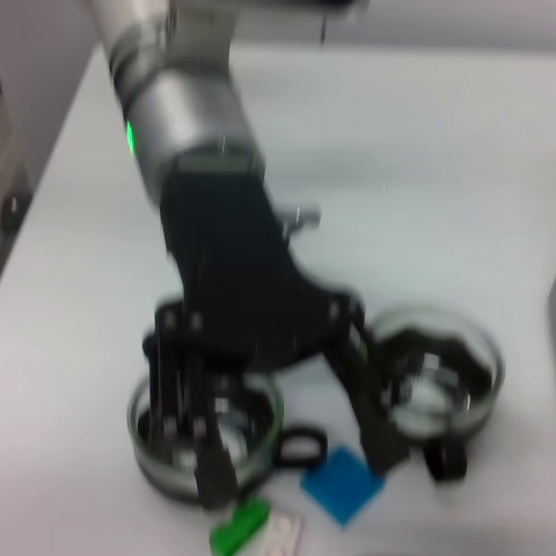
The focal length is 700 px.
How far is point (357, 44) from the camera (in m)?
0.759
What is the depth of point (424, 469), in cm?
36.8
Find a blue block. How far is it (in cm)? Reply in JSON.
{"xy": [343, 483], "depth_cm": 35.1}
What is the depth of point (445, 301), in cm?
45.4
